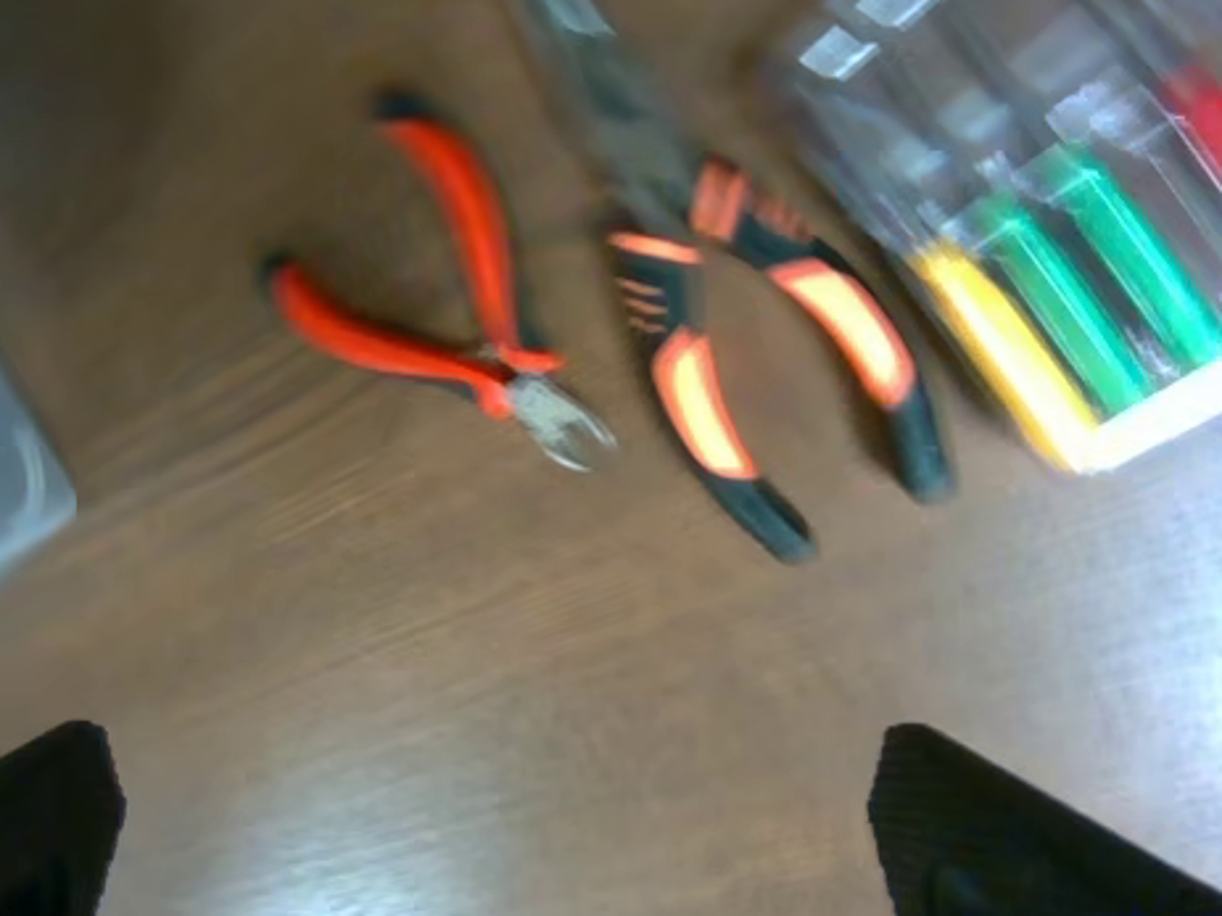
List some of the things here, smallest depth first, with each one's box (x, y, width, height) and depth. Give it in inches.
yellow cylinder: [908, 243, 193, 230], 7.3 in
black and orange pliers: [264, 95, 351, 375], 9.2 in

